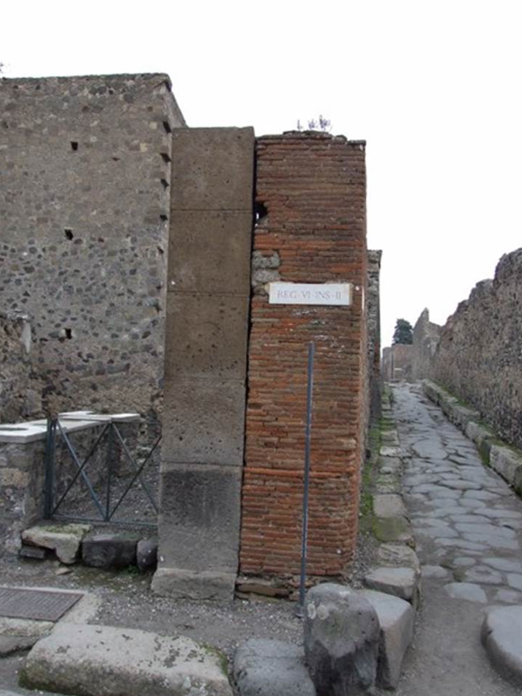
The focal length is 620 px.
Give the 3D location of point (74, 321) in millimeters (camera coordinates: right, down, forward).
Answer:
(-3124, -441, 10396)

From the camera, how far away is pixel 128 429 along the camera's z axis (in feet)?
26.5

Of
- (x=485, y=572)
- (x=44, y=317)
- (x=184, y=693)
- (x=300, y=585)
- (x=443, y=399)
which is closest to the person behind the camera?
(x=184, y=693)

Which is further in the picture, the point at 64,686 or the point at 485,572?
the point at 485,572

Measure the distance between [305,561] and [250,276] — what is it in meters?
2.08

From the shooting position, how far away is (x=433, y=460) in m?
10.3

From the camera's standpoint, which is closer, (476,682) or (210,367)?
(476,682)

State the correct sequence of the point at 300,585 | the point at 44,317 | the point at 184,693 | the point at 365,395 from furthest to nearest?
the point at 44,317, the point at 365,395, the point at 300,585, the point at 184,693

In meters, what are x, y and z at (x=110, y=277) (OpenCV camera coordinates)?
(-2.50, -1.16, 10.29)

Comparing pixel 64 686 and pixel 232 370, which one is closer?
pixel 64 686

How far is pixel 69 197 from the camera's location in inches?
411

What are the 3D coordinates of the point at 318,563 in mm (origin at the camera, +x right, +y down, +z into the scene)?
(410, 1531, 4403)

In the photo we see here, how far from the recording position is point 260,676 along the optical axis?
10.9ft

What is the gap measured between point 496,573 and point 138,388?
6455 millimetres

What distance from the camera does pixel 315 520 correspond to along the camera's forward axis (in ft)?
14.5

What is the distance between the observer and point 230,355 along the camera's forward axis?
4588mm

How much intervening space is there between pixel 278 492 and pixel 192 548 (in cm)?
77

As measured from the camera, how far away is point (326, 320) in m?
4.51

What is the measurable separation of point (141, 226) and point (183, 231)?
583 cm

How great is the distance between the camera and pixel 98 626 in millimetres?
3757

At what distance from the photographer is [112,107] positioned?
33.8 feet

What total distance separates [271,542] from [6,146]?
29.4 ft

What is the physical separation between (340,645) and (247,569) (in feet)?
4.18
